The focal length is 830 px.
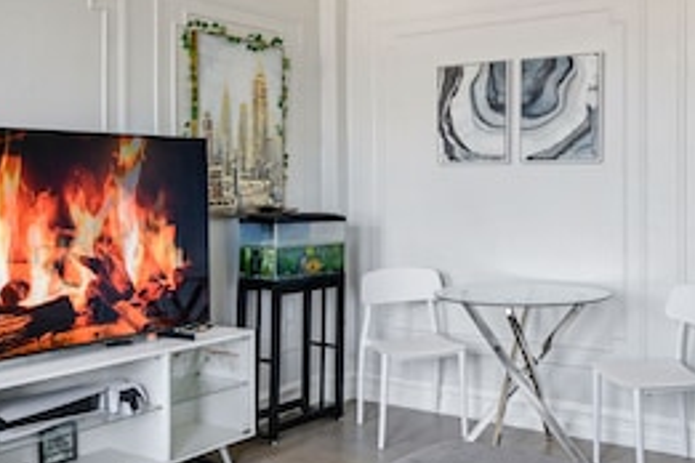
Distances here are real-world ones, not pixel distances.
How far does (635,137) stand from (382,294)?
1513mm

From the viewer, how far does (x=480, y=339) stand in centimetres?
427

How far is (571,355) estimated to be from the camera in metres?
3.99

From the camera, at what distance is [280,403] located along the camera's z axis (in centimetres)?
440

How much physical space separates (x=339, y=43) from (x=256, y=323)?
1.66m

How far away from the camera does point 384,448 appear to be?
12.9ft

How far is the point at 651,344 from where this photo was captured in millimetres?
3731

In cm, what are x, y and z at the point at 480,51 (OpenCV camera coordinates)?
(71, -94, 423)

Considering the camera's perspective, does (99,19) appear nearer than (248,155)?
Yes

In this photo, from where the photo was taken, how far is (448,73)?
4.35 metres

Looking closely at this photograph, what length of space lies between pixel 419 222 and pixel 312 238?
62 centimetres

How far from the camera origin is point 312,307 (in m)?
4.54

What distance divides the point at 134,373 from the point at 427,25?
2306 mm

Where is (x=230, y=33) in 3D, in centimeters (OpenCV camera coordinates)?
(-56, -99, 417)

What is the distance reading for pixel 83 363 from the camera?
318 centimetres

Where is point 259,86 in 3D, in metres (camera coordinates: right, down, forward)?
(-0.44, -0.76, 4.36)

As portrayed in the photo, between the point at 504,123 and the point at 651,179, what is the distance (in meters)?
0.82

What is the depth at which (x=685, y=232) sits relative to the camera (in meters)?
3.60

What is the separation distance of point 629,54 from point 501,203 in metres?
0.98

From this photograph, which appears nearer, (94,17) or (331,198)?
(94,17)
